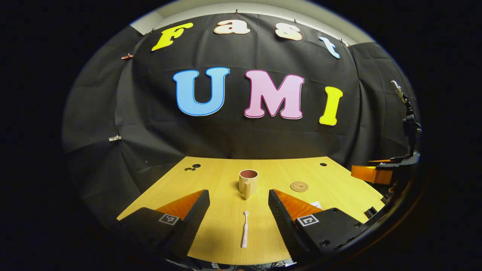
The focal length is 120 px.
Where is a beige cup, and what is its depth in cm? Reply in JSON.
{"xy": [248, 182], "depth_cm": 39.3}
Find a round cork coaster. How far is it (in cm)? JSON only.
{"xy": [298, 186], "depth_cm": 46.8}
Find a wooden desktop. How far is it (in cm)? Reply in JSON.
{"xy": [222, 176], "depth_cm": 57.0}
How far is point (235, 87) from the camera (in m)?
0.599
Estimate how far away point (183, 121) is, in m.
0.658
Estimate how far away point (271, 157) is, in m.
0.767
